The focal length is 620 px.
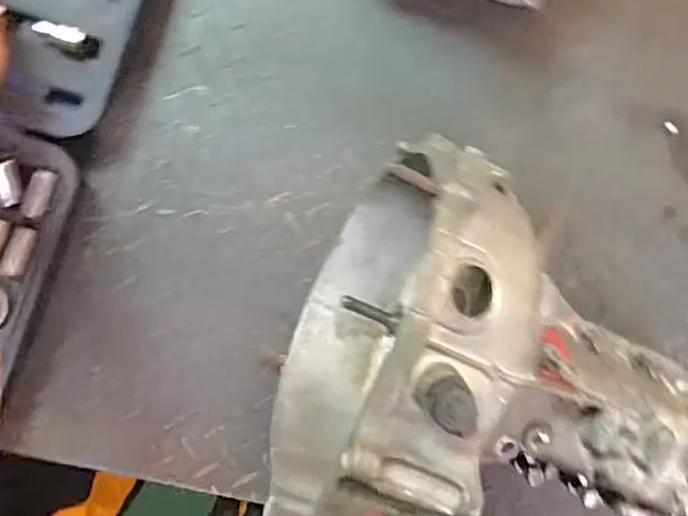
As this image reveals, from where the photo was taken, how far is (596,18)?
0.598 m

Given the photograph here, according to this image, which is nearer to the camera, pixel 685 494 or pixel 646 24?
pixel 685 494

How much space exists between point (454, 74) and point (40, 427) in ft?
1.682

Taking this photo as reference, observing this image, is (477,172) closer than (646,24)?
Yes

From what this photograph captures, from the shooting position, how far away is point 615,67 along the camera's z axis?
615 mm

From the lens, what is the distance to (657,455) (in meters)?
0.455

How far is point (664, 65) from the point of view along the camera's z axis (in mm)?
618

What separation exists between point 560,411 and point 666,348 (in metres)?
0.279

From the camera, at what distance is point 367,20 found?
1.898 ft

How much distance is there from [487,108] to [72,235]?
41.5 centimetres

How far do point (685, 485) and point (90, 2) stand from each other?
62.5 cm

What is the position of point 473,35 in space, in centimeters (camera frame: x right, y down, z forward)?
(12.9, -22.3, 59.0)

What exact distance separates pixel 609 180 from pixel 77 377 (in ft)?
1.828

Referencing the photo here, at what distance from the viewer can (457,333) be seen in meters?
0.361

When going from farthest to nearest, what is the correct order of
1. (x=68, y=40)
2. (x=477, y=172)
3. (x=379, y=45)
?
(x=379, y=45)
(x=68, y=40)
(x=477, y=172)

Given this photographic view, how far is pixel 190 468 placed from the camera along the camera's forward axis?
61.8cm

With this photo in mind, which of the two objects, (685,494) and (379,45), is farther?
(379,45)

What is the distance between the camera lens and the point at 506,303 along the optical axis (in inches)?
14.80

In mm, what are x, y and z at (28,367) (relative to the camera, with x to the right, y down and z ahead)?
(-286, 96, 589)

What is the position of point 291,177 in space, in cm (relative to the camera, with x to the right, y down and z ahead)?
(-4.9, -8.2, 59.8)

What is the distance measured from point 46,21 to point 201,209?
209mm

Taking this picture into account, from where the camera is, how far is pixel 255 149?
59.5cm

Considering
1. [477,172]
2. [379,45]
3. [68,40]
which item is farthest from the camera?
[379,45]
